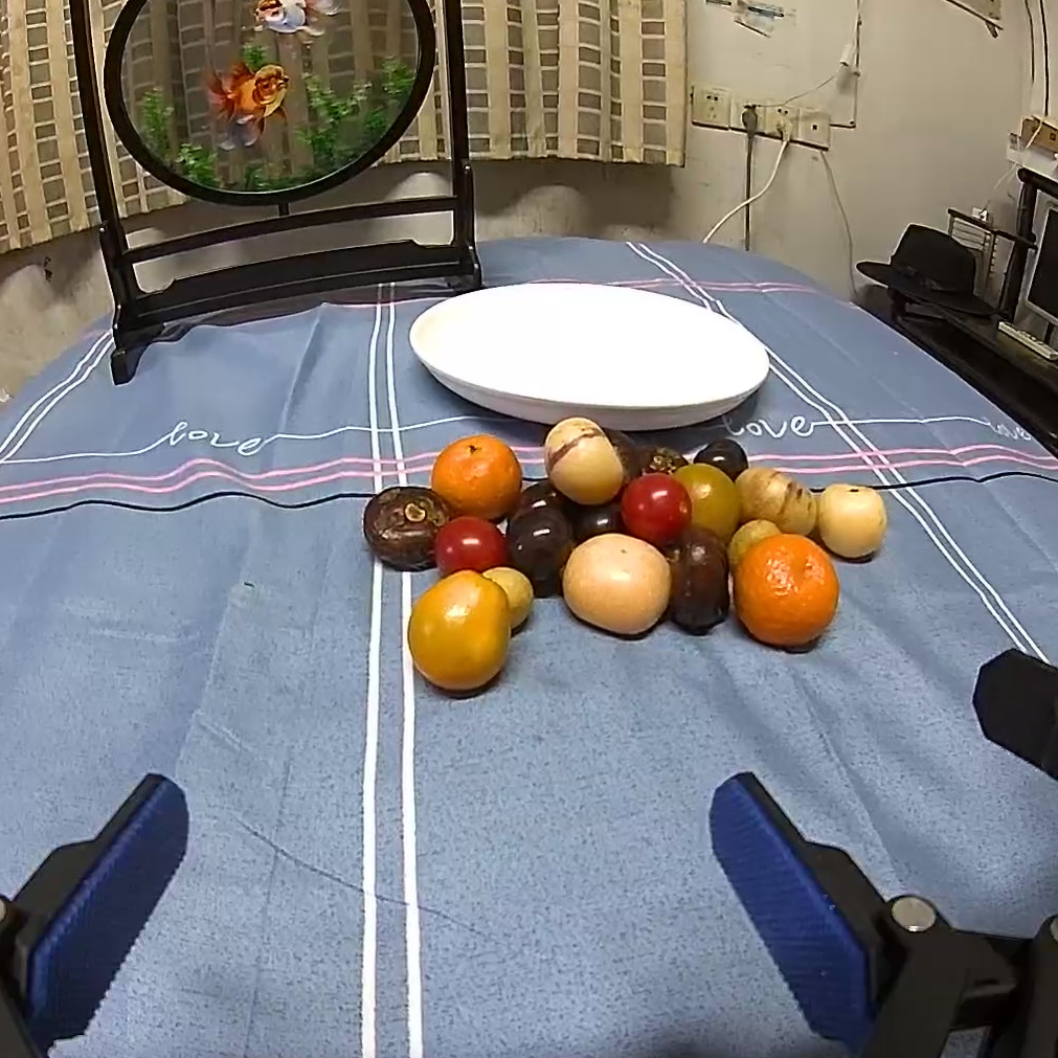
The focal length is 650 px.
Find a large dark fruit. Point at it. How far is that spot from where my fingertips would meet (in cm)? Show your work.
Where the fingertips would meet: pixel (445, 760), depth ~ 13.1 cm
Large dark fruit: pixel (699, 598), depth ~ 23.9 cm
Forward = object depth - fingertip depth = 23.9 - 13.1 = 10.8 cm
Right of the fingertips ~ 9.9 cm
Down from the fingertips ~ -3.3 cm
Distance = sqrt(forward**2 + right**2 + down**2) = sqrt(10.8**2 + 9.9**2 + (-3.3)**2) = 15.0 cm
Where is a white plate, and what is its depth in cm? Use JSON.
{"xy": [537, 352], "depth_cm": 46.2}
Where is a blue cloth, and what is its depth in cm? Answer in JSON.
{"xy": [449, 957], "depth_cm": 16.2}
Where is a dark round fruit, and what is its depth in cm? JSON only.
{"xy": [403, 517], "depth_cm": 29.2}
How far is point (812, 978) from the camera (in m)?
0.066
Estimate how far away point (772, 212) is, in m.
1.072
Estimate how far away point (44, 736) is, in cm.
22.4
